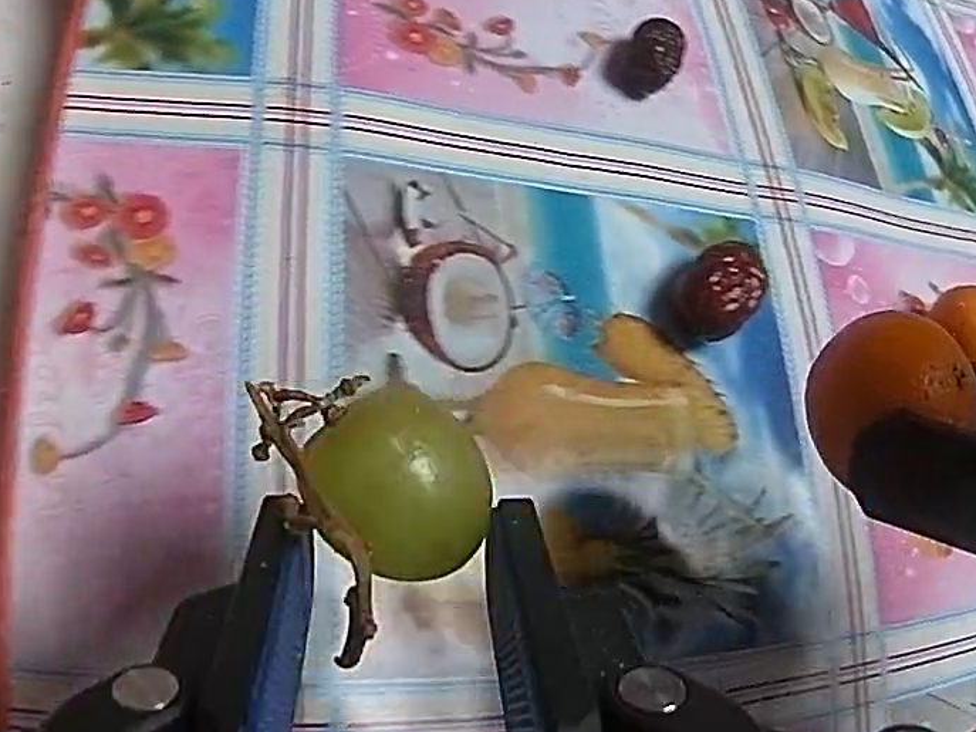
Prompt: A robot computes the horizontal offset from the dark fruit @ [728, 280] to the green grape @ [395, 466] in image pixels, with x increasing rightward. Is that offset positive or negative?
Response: negative

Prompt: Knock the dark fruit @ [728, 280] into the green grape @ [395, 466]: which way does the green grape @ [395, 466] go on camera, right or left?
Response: left

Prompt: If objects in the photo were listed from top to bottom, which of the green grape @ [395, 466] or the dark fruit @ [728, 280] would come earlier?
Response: the dark fruit

